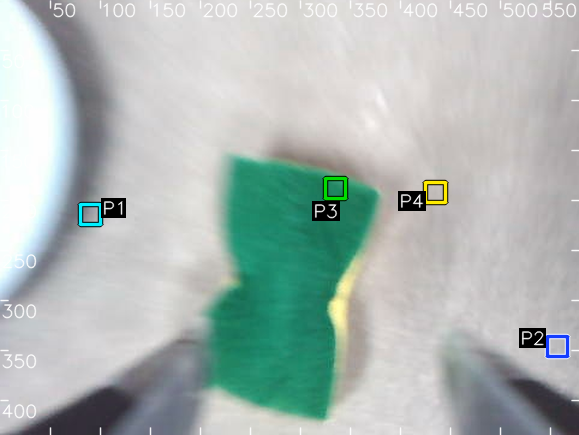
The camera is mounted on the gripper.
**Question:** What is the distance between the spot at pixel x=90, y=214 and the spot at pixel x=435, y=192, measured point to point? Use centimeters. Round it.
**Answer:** 17

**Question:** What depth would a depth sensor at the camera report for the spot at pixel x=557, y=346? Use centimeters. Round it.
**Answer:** 23

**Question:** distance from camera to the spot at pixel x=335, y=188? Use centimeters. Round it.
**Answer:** 22

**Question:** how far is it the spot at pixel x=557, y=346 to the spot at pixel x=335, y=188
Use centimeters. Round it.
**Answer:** 12

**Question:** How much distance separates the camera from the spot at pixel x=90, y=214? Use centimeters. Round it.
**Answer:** 28

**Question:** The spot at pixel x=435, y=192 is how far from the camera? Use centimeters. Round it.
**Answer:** 25

